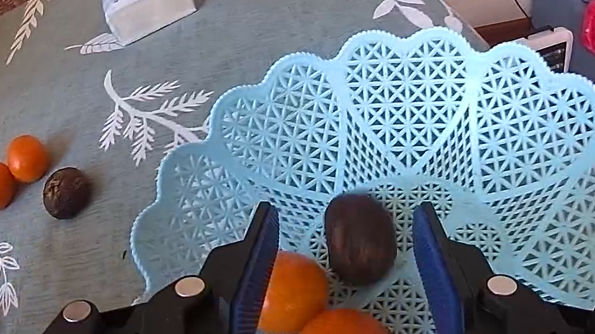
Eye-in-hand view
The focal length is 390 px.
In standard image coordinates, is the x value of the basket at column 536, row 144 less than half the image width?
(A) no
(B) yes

A

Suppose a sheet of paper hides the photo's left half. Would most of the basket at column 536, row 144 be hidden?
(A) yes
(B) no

B

